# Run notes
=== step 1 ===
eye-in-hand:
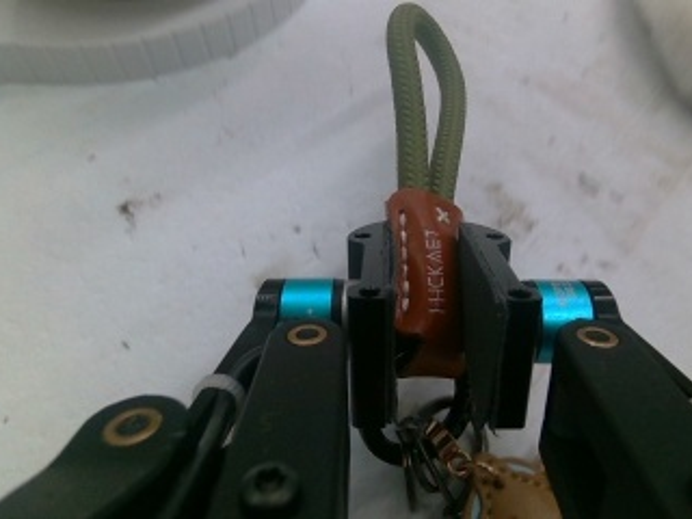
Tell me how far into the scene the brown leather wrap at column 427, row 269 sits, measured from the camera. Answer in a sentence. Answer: I'd estimate 3.9 inches.
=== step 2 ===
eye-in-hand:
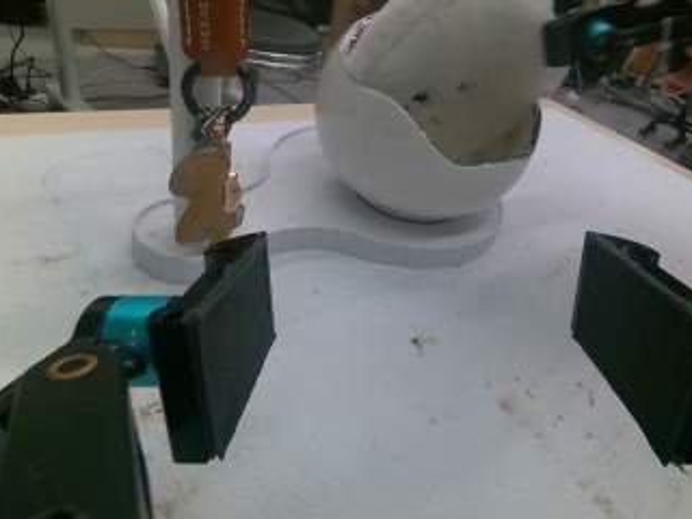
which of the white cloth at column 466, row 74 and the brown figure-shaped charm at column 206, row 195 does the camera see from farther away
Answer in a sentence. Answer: The white cloth lies farther out.
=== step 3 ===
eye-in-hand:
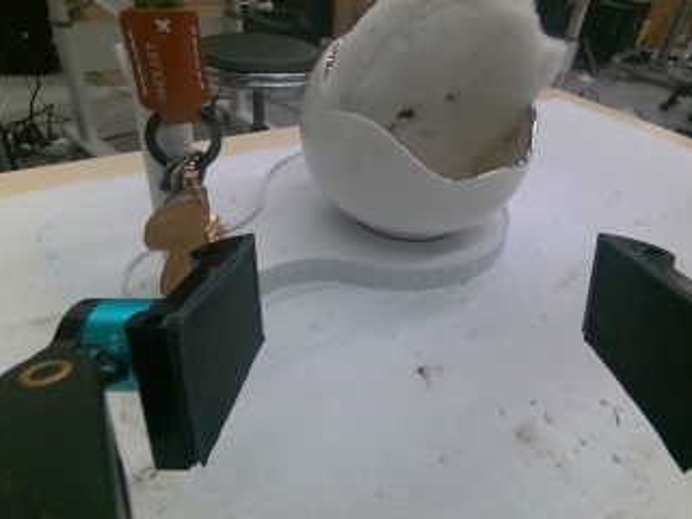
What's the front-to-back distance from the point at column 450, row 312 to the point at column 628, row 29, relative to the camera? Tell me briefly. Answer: By about 128.0 inches.
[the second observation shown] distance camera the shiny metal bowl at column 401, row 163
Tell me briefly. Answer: 9.7 inches from the camera.
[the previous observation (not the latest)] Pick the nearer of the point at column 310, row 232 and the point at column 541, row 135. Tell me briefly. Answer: the point at column 310, row 232
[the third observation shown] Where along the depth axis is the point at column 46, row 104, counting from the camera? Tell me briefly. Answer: Maybe 77.2 inches.
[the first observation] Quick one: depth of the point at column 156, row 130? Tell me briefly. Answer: 6.4 inches.
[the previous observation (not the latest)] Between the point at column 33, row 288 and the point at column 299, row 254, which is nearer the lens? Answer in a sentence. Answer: Pretty sure it's the point at column 33, row 288.
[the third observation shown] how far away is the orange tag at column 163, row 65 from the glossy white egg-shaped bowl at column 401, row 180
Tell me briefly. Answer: 4.5 inches
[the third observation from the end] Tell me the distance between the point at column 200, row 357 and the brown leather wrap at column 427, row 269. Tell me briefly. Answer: 2.5 inches or so.
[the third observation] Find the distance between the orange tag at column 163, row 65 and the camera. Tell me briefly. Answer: About 6.6 inches.
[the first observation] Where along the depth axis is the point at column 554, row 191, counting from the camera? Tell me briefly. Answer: Looks like 5.9 inches.
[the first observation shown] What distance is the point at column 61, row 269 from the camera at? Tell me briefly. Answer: Maybe 5.4 inches.
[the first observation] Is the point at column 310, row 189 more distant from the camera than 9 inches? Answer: No
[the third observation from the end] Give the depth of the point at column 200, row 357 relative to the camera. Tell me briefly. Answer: About 4.9 inches.
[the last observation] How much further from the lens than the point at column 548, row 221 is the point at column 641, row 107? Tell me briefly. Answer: Approximately 103.8 inches.
